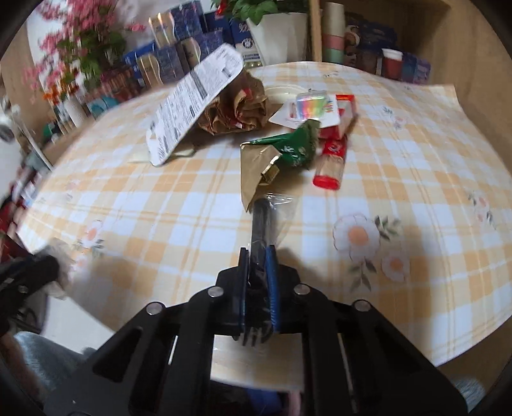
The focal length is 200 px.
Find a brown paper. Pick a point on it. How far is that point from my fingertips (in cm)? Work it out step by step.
Where the fingertips would meet: pixel (258, 259), depth ≈ 12.9 cm
Brown paper: pixel (258, 169), depth ≈ 13.6 cm
Ahead = object depth - fingertip depth = 13.6 - 12.9 = 0.7 cm
Right of the fingertips ≈ 0.0 cm
Down from the fingertips ≈ -6.1 cm
Straight-line distance = √(ahead² + right² + down²) = √(0.7² + 0.0² + (-6.1)²) = 6.1 cm
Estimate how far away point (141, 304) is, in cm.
11.9
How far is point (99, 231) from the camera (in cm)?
16.9
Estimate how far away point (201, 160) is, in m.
0.210
